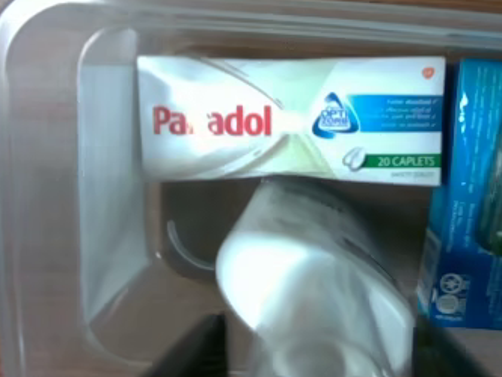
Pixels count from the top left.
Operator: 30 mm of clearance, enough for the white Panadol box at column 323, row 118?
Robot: no
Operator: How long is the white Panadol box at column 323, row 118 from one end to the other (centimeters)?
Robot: approximately 11.7 cm
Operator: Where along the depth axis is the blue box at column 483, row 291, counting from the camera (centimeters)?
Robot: approximately 19.9 cm
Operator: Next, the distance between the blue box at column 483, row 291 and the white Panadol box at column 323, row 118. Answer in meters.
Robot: approximately 0.096 m
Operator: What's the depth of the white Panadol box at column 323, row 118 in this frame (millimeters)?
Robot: approximately 187 mm
